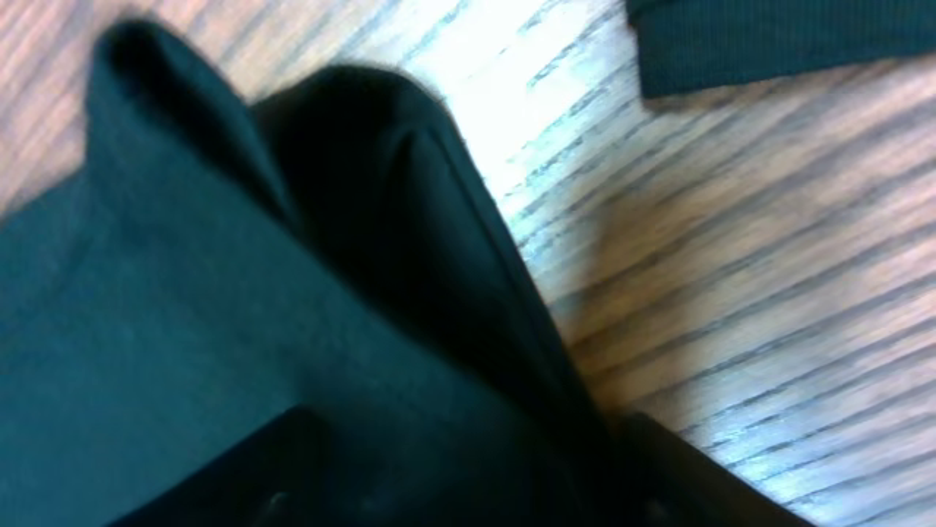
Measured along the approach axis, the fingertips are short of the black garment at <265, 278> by 2 centimeters.
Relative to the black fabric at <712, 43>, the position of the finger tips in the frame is lower.
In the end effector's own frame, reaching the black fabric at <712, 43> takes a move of 4 centimeters right, 7 centimeters up and 2 centimeters forward.
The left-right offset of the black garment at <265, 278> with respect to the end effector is 4 centimeters left.
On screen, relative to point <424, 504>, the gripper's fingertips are higher.
